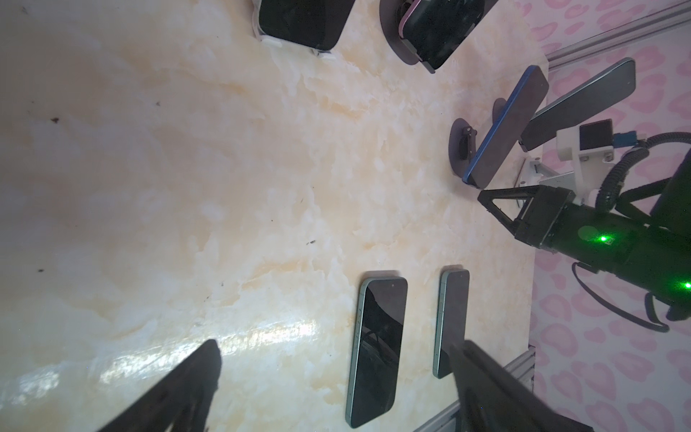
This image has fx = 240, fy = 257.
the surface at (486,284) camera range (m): 0.449
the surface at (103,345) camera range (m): 0.139
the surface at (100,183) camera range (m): 0.137
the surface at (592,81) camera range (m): 0.348
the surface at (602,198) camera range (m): 0.244
